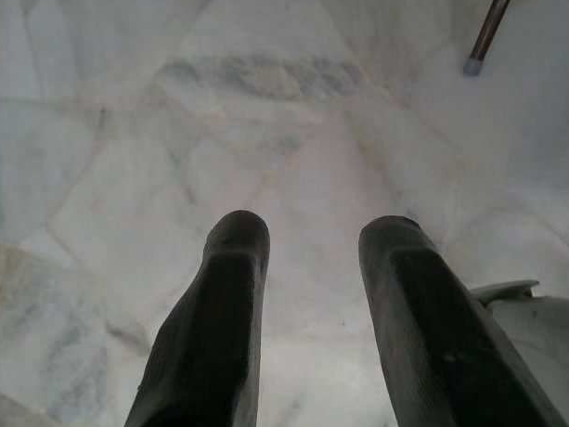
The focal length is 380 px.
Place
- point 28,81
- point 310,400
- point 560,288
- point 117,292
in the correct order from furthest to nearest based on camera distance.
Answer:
point 28,81
point 117,292
point 310,400
point 560,288

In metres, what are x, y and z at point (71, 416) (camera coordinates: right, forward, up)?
(-0.423, 0.748, -0.402)

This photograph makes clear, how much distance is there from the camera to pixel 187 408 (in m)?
0.083

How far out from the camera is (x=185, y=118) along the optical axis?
698mm

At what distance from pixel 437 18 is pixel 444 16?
1.0cm

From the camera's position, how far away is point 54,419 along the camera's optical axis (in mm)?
758

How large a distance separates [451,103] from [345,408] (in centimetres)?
53.3

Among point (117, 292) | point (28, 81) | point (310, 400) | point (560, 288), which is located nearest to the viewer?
point (560, 288)

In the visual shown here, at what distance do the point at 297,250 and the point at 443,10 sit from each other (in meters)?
0.456

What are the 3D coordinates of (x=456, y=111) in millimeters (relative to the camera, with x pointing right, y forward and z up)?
(273, 597, 162)

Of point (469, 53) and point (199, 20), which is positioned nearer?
point (469, 53)

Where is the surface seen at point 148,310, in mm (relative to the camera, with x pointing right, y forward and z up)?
(-257, 711, -182)

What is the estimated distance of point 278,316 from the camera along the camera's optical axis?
660mm

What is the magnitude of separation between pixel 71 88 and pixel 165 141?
0.876 feet

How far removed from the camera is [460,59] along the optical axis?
1.950 feet

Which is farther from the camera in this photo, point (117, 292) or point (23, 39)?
point (23, 39)

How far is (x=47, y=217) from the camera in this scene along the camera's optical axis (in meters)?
0.783

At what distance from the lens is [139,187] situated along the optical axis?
0.722m

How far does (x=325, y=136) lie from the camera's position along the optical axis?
2.103ft

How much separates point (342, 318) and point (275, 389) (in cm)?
17.5

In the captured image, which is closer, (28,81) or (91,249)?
(91,249)

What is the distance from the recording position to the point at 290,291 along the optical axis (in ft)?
2.150

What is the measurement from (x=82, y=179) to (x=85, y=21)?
333 mm
